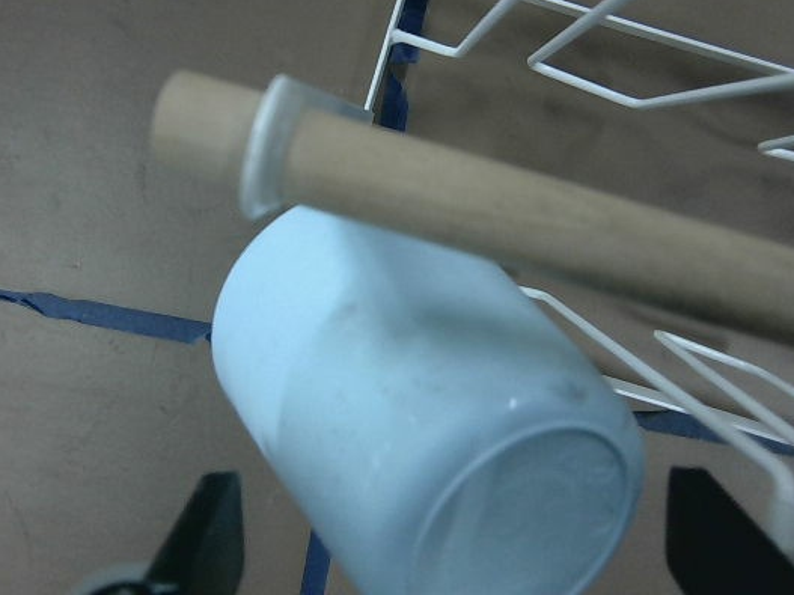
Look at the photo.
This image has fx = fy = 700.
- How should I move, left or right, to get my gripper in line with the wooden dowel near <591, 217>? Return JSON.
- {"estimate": "right"}
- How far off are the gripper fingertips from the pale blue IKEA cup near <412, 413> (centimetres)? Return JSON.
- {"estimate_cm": 5.0}
